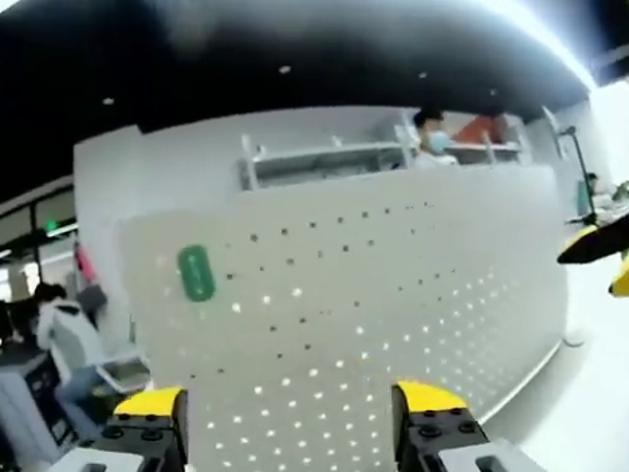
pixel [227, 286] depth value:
22 centimeters
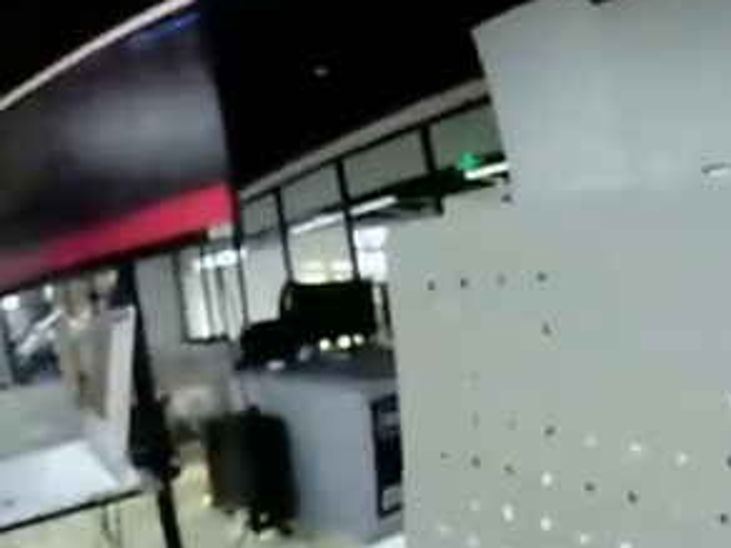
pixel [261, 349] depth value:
284 centimeters
